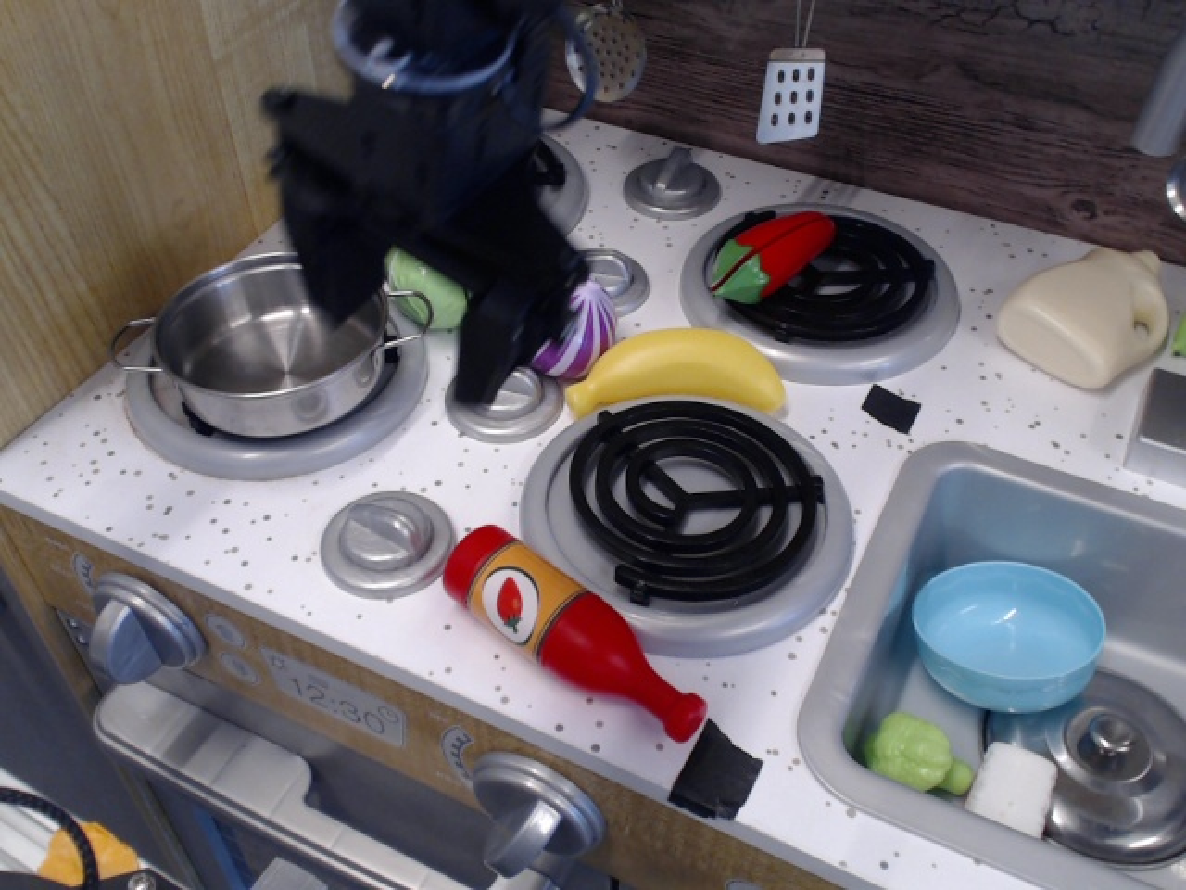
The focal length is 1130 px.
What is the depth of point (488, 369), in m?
0.314
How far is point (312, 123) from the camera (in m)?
0.302
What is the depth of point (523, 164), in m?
0.306
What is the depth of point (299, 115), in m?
0.303
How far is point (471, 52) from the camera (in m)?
0.255
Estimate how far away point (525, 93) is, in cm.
28.9
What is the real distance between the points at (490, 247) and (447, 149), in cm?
2.8
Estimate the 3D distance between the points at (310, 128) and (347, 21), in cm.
4.9
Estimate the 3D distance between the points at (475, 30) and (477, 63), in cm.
0.7
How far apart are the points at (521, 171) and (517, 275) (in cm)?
3.0
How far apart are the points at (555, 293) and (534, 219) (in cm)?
2.0
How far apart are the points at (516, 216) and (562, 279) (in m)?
0.024
